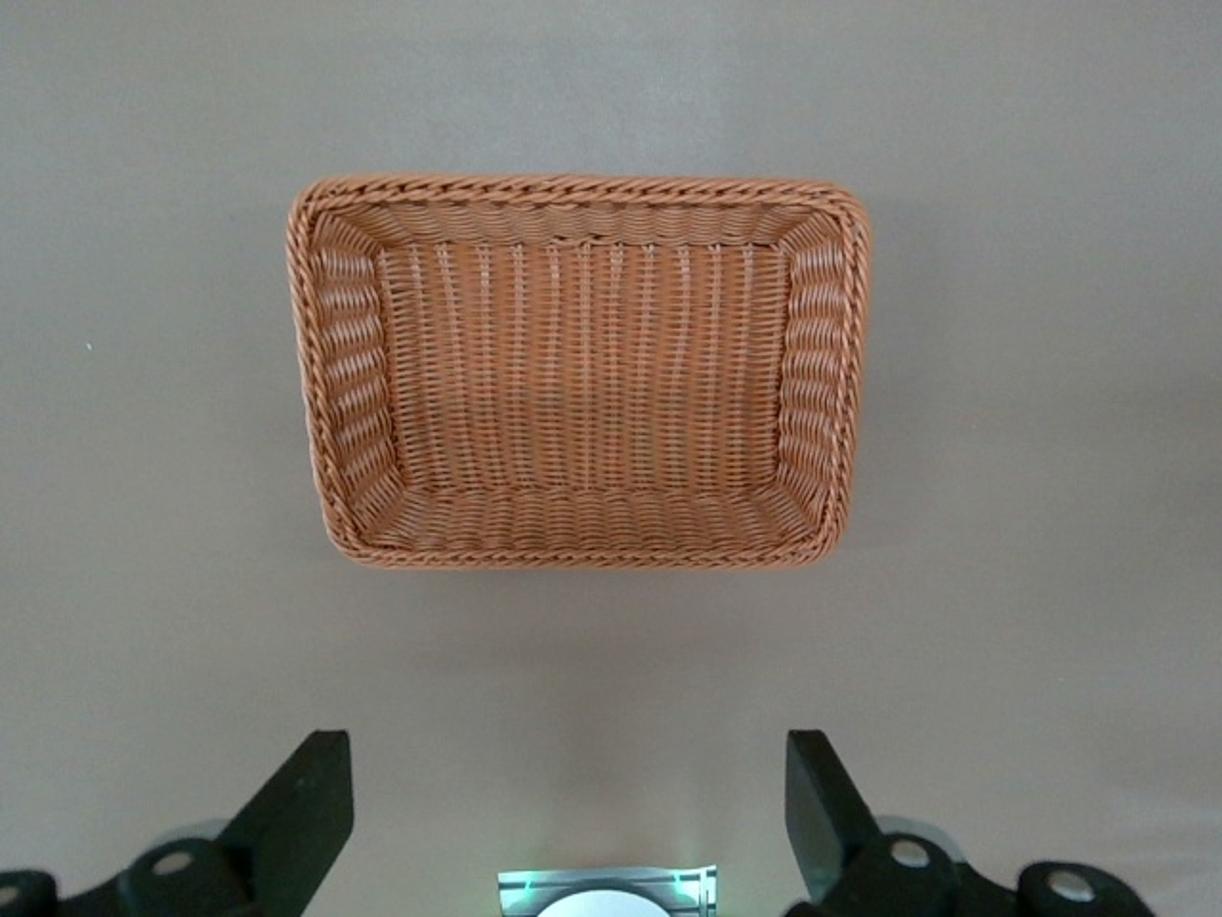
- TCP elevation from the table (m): 0.374
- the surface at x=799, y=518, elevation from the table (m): 0.044
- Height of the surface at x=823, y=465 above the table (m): 0.052
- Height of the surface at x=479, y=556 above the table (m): 0.062
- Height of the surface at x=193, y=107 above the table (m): 0.000
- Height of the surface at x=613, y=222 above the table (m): 0.035
